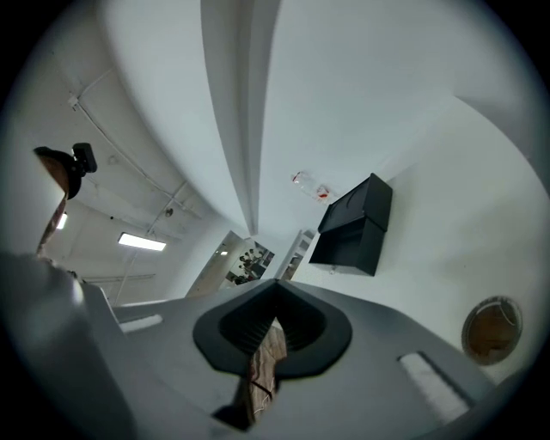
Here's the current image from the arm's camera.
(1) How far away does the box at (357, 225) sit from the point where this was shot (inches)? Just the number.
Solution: 12.2
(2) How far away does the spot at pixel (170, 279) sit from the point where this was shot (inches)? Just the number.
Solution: 103.5
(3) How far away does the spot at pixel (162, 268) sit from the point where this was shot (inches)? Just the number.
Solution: 104.0
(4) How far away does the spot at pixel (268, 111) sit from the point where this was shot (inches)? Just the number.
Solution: 19.3
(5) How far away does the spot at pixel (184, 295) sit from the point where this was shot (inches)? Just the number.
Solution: 102.7
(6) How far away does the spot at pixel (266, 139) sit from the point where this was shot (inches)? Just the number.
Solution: 25.4
